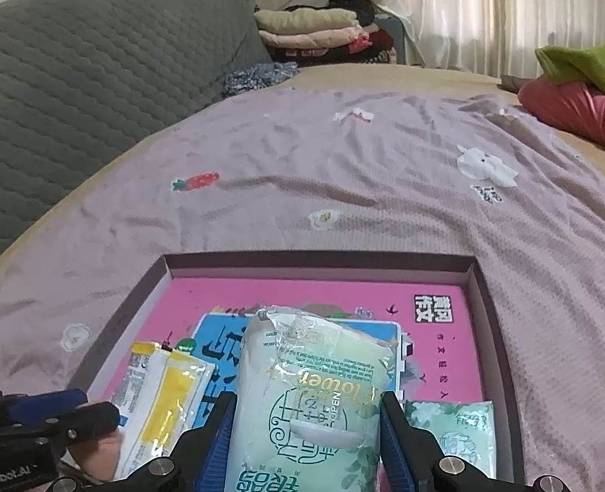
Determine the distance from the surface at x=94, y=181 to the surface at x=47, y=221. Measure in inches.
6.0 inches
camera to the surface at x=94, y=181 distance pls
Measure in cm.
64.0 centimeters
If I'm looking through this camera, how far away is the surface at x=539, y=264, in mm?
275 millimeters
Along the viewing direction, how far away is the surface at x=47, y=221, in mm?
521 millimeters
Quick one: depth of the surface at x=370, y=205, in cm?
38.6 centimeters
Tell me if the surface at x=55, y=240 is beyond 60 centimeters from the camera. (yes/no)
No
